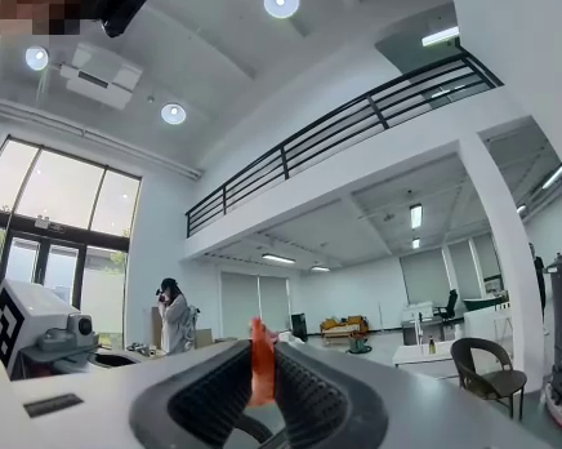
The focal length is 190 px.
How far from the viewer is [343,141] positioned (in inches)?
96.63

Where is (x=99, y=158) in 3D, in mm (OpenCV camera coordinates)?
(-3883, -1562, 3172)

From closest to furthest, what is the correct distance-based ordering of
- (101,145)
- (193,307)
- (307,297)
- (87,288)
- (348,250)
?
(193,307)
(87,288)
(101,145)
(348,250)
(307,297)

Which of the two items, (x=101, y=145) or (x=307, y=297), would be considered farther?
(x=307, y=297)

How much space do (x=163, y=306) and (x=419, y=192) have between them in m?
3.992

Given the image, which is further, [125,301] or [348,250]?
[348,250]

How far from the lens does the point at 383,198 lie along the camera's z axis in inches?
115.89

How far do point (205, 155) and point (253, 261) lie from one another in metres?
3.118

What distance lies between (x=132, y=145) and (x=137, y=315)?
11.831 ft

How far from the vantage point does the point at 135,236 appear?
340.8cm

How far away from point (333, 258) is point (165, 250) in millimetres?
4721

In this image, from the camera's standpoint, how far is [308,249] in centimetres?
494.9

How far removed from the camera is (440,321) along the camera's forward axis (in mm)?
2625

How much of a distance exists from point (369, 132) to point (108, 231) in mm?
4841

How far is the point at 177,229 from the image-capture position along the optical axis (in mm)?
4163

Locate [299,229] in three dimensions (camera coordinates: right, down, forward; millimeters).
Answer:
(354, 84, 3670)

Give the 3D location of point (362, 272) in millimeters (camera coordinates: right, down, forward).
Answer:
(2797, 1598, 6261)

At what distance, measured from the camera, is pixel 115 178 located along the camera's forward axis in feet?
11.398

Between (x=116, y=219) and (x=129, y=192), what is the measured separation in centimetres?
71.8

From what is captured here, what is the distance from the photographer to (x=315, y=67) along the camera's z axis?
121.88 inches

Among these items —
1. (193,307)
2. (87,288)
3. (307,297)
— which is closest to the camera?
(193,307)

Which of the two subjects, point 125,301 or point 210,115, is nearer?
point 125,301

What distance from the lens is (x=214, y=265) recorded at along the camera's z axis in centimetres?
465.8
